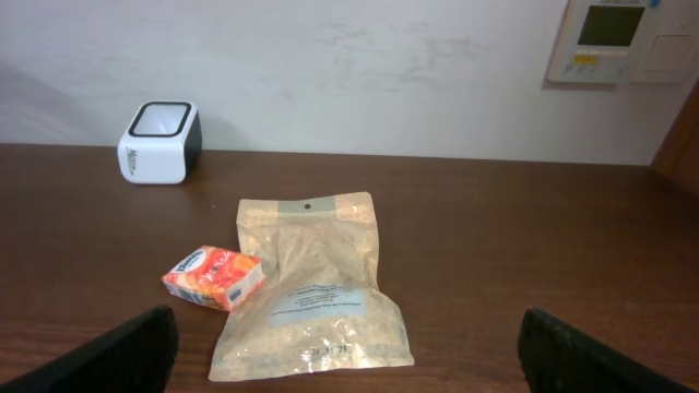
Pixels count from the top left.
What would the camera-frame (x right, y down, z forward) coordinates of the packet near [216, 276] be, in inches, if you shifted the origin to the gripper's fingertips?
(-4.3, 1.4, 8.1)
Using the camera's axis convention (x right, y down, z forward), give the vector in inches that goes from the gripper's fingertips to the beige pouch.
(-0.8, 2.4, 6.7)
